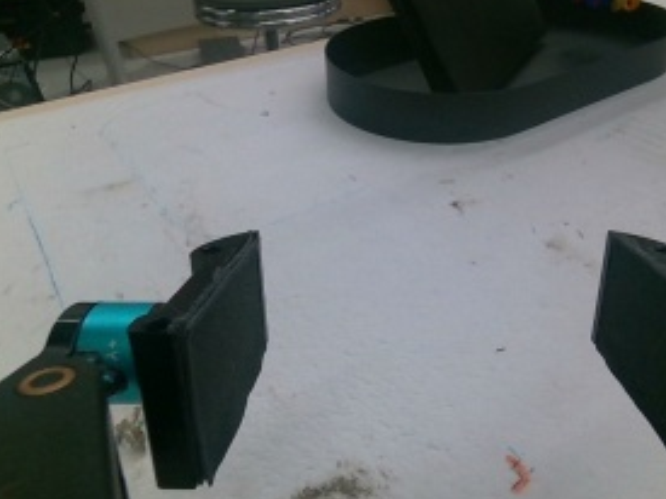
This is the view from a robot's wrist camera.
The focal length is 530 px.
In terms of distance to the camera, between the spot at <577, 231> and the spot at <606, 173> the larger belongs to the spot at <606, 173>.
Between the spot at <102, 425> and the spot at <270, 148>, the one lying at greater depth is the spot at <270, 148>.
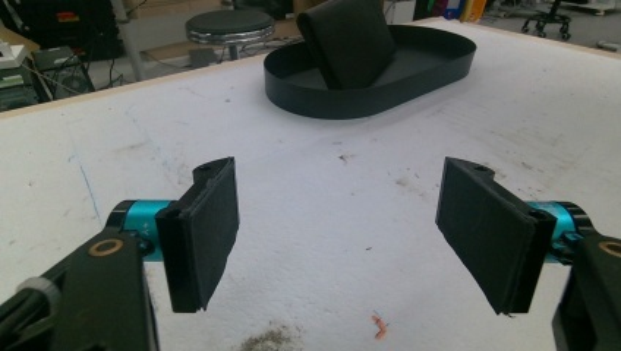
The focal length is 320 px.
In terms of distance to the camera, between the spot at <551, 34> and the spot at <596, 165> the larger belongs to the spot at <551, 34>.
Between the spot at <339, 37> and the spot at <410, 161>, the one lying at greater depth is the spot at <339, 37>.
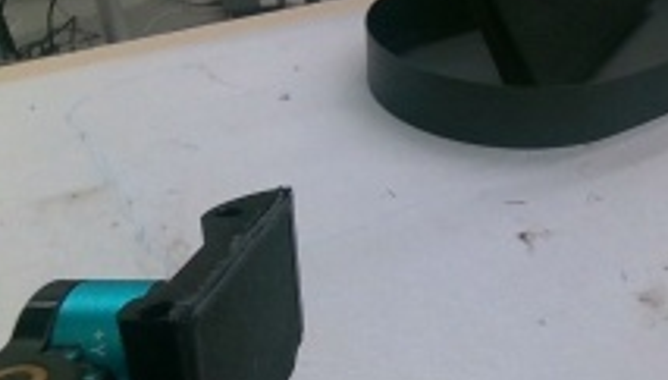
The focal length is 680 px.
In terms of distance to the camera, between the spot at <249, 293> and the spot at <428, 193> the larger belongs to the spot at <428, 193>.
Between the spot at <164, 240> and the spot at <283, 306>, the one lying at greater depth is the spot at <164, 240>.
